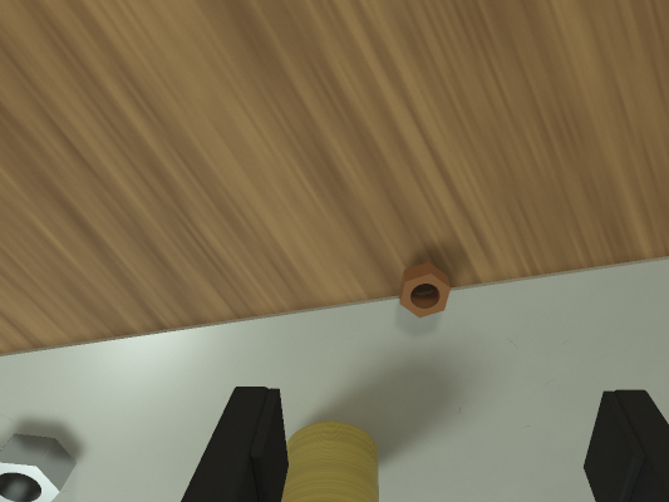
**How much should the claw move across and up or down to aim at the nut near (x=35, y=463)?
A. right: 6.9 inches and up: 4.8 inches
B. left: 6.9 inches and down: 4.8 inches
C. right: 6.9 inches and down: 4.8 inches
D. left: 6.9 inches and up: 4.8 inches**
B

**How much should the claw move across and up or down to aim at the cylinder near (x=329, y=487)?
A. right: 1.5 inches and up: 4.6 inches
B. right: 1.5 inches and down: 4.6 inches
C. left: 1.5 inches and down: 4.6 inches
D. left: 1.5 inches and up: 4.6 inches**
C

**How much should the claw move across and up or down to aim at pixel (x=261, y=8)?
A. right: 2.1 inches and up: 2.7 inches
B. right: 2.1 inches and down: 2.7 inches
C. left: 2.1 inches and down: 2.7 inches
D. left: 2.1 inches and up: 2.7 inches**
D

**How far away does the nut near (x=426, y=300) sit from the point where this was shot?
A. 9.2 inches
B. 6.6 inches
C. 12.9 inches
D. 18.1 inches**
A

**Find the distance between the nut near (x=35, y=463) and the camera.
A. 2.6 inches
B. 9.8 inches
C. 5.0 inches
D. 1.3 inches**
B

**Sighting down the gripper, is the nut near (x=426, y=300) within 1.3 inches of that line?
A. Yes
B. No**
B

